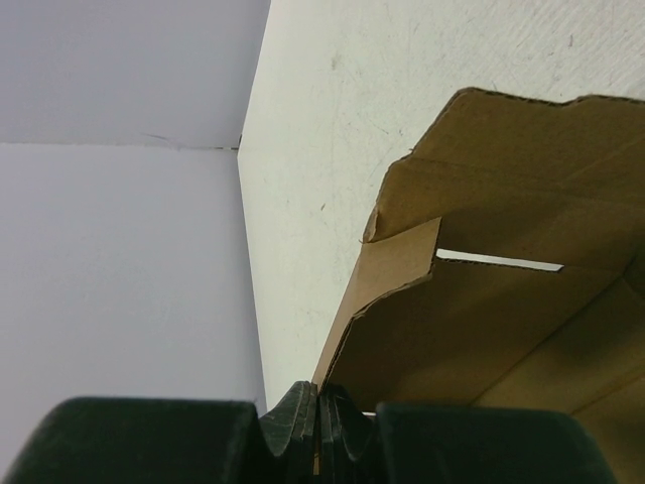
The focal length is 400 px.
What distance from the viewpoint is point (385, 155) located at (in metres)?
0.266

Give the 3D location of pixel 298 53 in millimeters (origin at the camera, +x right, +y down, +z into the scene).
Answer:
(-24, -208, 439)

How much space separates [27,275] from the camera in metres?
0.666

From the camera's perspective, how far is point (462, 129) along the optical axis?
0.078 meters

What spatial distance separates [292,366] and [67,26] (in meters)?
0.568

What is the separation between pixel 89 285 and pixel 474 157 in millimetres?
756

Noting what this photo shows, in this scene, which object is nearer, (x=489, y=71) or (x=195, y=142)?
(x=489, y=71)

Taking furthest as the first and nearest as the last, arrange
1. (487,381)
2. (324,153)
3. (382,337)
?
(324,153) > (487,381) > (382,337)

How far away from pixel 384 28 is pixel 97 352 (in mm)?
656

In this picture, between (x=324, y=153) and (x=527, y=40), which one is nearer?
(x=527, y=40)

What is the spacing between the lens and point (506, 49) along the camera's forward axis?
0.544ft

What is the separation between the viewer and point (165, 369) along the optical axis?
67.4cm

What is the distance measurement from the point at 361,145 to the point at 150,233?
590mm

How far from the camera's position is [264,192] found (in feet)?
2.054

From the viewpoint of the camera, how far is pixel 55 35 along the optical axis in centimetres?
56.6

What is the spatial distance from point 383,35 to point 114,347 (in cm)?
64.3

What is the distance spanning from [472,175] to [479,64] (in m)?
0.123

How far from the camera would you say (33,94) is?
64.8cm

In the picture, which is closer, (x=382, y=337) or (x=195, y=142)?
(x=382, y=337)

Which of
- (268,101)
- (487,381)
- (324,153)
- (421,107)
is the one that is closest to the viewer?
(487,381)

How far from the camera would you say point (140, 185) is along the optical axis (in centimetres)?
79.7

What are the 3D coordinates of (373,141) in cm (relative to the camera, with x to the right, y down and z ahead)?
(3.7, -7.0, 28.1)

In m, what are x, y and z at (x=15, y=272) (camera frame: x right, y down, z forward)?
(-0.516, 0.054, 0.663)
